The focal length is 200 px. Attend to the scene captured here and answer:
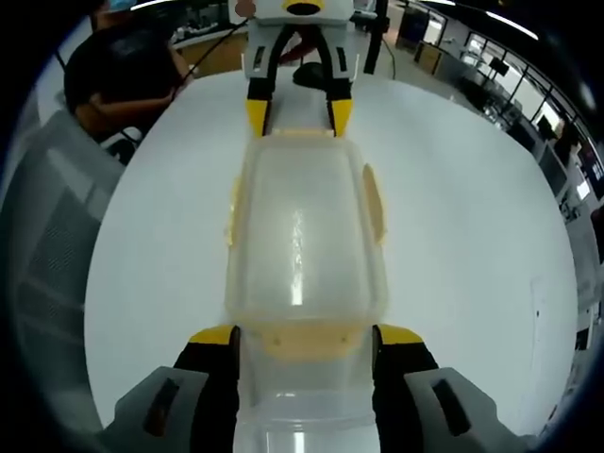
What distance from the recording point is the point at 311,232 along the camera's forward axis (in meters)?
0.151

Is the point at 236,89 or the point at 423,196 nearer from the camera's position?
the point at 423,196

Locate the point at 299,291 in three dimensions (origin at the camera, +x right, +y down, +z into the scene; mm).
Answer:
(-4, 40, 132)

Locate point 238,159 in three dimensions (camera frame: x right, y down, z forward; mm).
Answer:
(-66, -73, 181)

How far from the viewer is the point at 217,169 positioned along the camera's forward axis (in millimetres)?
176

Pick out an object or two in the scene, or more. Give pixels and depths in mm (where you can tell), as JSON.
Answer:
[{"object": "container", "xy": [303, 231], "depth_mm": 151}, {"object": "person", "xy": [122, 80]}]

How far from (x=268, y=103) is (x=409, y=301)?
0.694ft

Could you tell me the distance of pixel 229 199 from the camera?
0.161m

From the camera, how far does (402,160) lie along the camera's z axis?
0.634ft

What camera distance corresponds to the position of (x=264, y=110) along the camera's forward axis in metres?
0.162

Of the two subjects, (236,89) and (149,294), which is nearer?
(149,294)

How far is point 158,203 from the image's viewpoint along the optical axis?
158 mm

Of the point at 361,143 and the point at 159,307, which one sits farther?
the point at 361,143

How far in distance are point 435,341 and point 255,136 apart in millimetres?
261

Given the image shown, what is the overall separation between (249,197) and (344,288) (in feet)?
0.343

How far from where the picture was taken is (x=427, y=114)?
0.257 meters

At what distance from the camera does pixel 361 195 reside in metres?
0.166

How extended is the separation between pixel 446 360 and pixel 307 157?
8.88 inches
